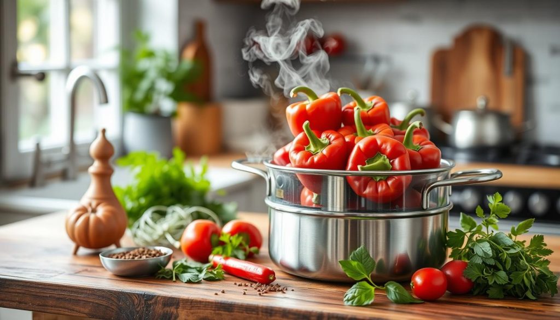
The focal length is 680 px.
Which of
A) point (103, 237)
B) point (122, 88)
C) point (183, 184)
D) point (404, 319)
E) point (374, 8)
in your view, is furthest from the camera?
point (374, 8)

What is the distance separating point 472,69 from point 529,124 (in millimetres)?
402

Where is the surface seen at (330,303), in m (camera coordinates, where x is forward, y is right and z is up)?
(1.14, 0.08, -0.24)

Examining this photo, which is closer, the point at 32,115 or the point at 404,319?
the point at 404,319

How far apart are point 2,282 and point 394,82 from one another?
278 cm

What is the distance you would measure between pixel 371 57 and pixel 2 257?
2667 millimetres

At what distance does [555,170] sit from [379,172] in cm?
196

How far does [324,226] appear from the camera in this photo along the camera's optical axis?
4.00ft

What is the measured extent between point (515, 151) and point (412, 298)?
7.40ft

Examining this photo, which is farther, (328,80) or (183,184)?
(328,80)

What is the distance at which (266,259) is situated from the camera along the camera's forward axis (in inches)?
57.8

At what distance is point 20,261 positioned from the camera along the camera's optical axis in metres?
1.41

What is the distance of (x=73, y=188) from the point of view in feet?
8.32

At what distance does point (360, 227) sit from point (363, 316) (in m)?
0.18

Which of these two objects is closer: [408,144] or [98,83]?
[408,144]

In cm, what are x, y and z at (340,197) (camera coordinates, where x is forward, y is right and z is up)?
(120, 11, -7)

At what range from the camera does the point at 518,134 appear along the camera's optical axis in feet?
11.4

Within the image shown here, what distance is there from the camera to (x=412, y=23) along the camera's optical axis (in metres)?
3.64

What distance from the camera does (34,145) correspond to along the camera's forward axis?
2.55 meters

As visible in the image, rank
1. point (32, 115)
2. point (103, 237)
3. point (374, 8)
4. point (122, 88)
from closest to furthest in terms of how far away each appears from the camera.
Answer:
1. point (103, 237)
2. point (32, 115)
3. point (122, 88)
4. point (374, 8)

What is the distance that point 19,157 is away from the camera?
253cm

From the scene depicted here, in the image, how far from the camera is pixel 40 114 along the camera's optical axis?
268cm

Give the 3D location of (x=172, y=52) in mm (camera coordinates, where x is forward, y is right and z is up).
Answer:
(3244, -512, 510)
